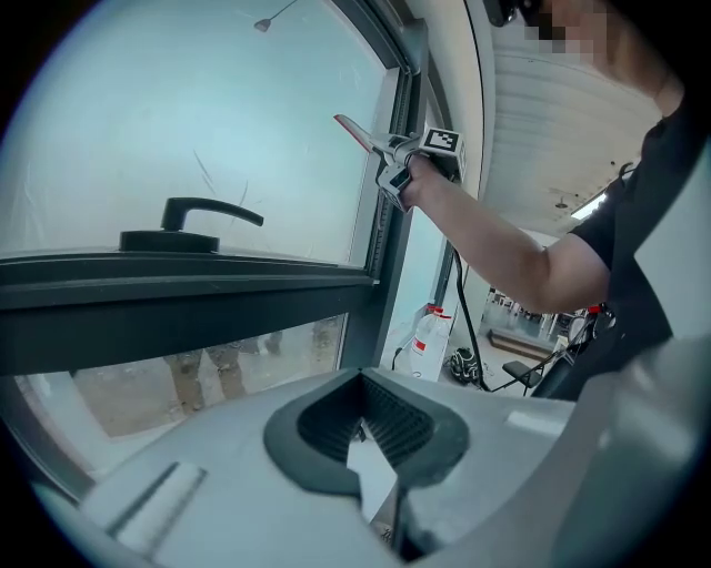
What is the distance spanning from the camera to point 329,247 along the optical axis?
0.386m

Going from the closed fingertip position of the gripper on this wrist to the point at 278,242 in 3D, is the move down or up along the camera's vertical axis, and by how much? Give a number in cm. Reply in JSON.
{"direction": "up", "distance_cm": 12.8}

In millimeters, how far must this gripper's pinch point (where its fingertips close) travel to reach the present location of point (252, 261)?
201

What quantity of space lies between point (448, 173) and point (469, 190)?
2752 millimetres

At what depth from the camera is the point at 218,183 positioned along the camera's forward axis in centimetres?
16.5

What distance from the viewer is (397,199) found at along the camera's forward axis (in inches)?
10.73

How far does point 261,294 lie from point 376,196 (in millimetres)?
362

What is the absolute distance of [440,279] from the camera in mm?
1867

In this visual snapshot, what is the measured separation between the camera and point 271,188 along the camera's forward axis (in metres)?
0.233

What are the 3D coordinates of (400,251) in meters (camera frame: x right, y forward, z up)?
(0.108, 0.456, 0.094)

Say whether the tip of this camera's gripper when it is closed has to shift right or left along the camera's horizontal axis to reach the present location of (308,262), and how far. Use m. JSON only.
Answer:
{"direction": "left", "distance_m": 0.103}

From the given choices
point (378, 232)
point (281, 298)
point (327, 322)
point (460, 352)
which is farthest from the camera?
point (460, 352)

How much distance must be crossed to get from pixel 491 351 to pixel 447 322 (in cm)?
221.0

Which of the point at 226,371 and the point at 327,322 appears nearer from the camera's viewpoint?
the point at 226,371

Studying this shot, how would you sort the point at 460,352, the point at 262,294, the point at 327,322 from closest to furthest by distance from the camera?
the point at 262,294 → the point at 327,322 → the point at 460,352

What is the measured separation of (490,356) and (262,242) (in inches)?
125.73

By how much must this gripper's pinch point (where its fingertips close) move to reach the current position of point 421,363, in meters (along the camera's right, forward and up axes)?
(0.428, 1.009, -0.517)

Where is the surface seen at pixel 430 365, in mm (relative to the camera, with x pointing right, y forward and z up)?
(510, 1124, -598)

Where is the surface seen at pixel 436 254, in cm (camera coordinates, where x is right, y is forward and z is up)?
(76.1, 162.1, 31.2)

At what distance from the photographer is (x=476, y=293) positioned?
92.39 inches

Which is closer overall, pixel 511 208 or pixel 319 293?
pixel 319 293

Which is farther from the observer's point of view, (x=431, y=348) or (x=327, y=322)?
(x=431, y=348)

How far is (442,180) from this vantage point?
0.231 m

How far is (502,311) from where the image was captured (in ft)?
9.792

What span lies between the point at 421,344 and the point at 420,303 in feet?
1.432

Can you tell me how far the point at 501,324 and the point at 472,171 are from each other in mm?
3123

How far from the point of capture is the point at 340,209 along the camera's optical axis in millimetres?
383
